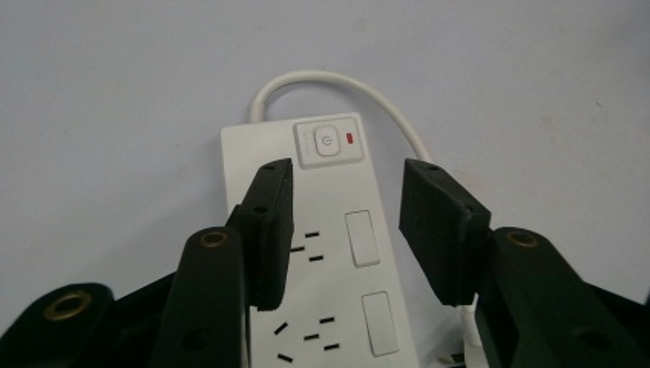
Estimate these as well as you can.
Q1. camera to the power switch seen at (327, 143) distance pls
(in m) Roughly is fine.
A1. That's 0.19 meters.

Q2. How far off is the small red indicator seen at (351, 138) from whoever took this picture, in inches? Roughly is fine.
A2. Its depth is about 8 inches.

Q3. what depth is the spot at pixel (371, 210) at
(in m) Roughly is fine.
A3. That's 0.19 meters.

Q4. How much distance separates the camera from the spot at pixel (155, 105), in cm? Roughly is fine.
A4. I'd estimate 22 centimeters.

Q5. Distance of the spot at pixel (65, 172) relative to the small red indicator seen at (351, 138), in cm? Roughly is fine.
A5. 17 centimeters

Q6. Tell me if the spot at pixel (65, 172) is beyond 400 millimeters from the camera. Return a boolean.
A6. False

